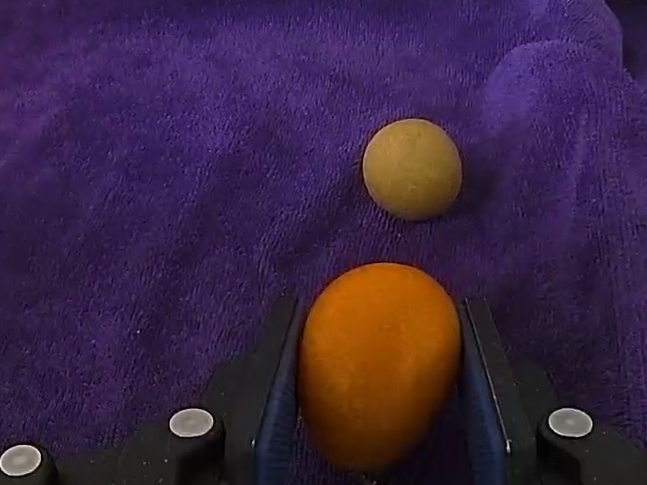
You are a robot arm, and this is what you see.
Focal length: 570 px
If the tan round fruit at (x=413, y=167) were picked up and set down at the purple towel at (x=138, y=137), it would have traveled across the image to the left.
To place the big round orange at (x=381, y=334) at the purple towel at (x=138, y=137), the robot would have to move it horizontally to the left in the image.
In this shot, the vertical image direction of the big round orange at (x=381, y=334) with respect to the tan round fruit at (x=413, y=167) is down.
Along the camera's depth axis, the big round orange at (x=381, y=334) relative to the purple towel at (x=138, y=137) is closer.
